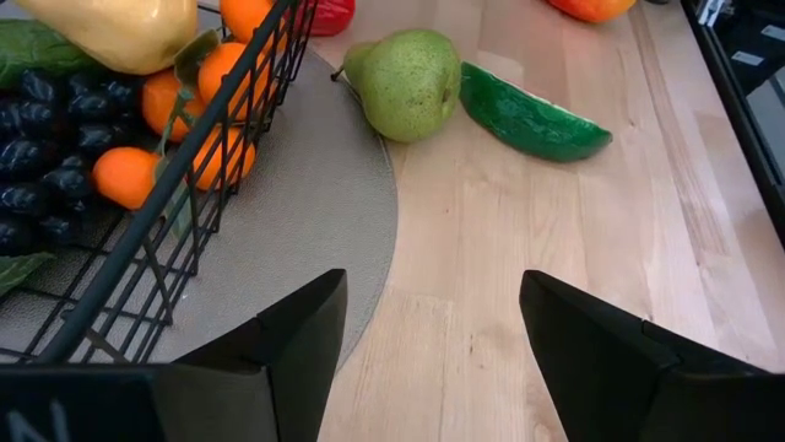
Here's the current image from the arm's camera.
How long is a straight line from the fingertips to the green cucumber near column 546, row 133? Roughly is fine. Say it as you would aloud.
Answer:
Twenty-five centimetres.
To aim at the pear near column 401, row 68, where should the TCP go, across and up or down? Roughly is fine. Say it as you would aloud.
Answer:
Left by one centimetre, then up by six centimetres.
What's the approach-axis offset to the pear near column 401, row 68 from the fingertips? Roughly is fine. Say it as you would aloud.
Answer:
Eighteen centimetres.
